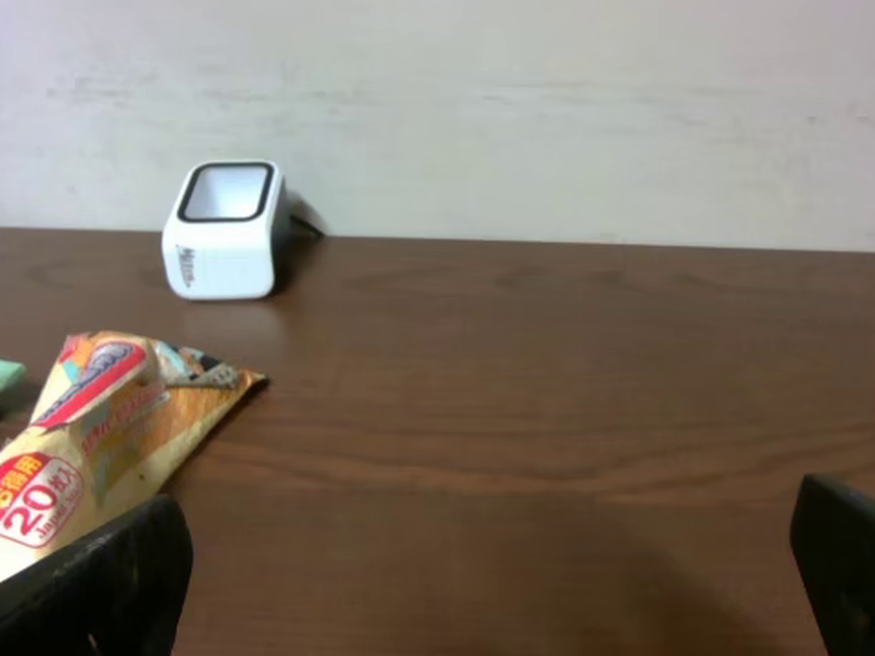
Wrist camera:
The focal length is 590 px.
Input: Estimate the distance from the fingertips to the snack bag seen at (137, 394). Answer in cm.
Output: 27.8 cm.
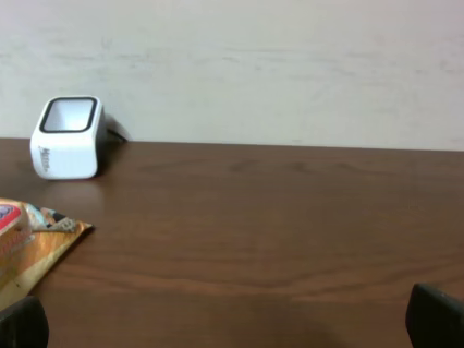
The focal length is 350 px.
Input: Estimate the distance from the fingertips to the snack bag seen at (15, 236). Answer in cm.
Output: 27.8 cm.
